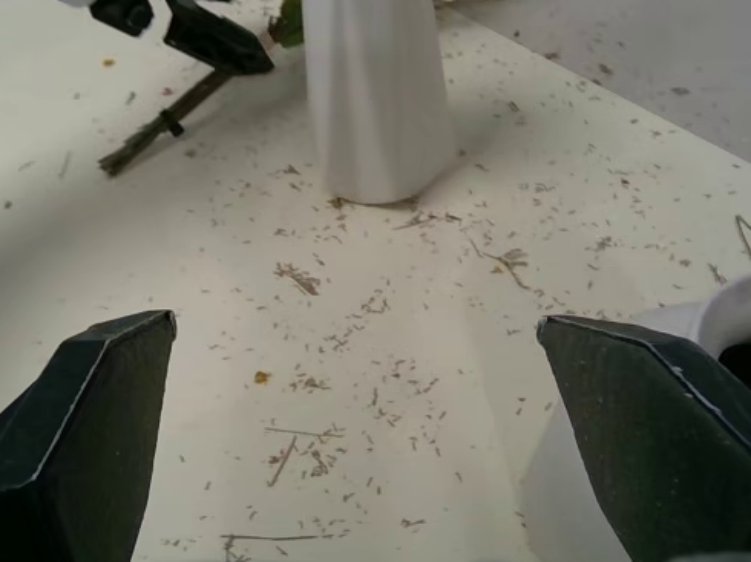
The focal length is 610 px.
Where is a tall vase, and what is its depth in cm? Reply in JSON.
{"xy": [379, 106], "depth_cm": 26.8}
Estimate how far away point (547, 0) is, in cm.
39.6
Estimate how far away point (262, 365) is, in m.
0.283
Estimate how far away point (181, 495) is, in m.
0.255
